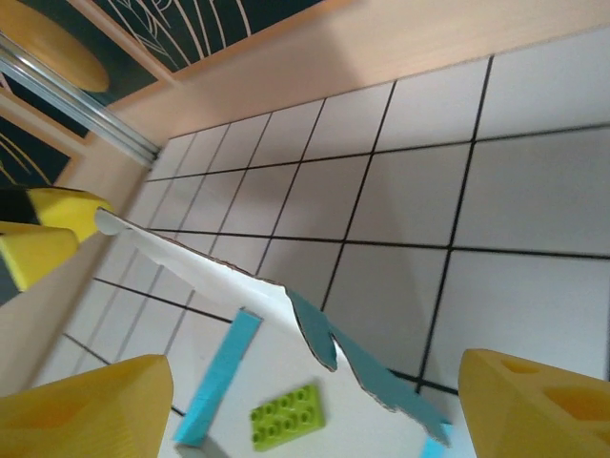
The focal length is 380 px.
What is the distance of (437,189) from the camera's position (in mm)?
318

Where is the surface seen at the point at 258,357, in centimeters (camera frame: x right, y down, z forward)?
(-4.3, 11.6, 35.0)

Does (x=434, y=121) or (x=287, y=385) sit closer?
(x=287, y=385)

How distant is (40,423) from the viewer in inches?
2.70

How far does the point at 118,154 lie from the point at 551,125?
762 mm

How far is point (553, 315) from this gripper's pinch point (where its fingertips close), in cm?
20.0

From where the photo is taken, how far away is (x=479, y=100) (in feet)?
1.093

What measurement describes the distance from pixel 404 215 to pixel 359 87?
0.649ft

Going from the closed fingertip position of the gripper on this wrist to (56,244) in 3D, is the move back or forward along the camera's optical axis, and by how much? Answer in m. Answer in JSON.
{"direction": "forward", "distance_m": 0.132}

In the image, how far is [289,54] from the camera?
437 mm

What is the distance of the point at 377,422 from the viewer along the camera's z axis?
0.259 m

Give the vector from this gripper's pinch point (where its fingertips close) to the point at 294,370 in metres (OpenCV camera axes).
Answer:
(-0.011, 0.083, 0.227)

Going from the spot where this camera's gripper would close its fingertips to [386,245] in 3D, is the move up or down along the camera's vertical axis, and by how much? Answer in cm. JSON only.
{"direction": "up", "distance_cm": 2.3}

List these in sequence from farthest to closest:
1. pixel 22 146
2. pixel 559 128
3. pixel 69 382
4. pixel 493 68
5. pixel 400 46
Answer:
pixel 22 146 > pixel 400 46 > pixel 493 68 > pixel 559 128 > pixel 69 382

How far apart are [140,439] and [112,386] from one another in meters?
0.015

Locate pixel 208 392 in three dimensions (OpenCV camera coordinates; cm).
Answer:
(-8.9, 14.7, 34.5)

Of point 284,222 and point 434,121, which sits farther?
point 284,222

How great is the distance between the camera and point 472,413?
0.283 feet

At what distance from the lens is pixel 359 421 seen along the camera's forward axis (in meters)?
0.267

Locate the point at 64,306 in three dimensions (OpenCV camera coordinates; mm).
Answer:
(-458, 141, 711)

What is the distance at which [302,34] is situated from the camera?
15.89 inches

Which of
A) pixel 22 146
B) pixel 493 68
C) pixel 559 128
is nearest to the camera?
pixel 559 128

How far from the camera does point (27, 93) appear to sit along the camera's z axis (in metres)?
0.660

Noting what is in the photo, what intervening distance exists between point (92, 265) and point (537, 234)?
762 mm

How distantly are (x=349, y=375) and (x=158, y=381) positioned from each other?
0.737 ft

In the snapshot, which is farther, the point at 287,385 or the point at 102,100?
the point at 102,100

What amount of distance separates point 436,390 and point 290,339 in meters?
0.136
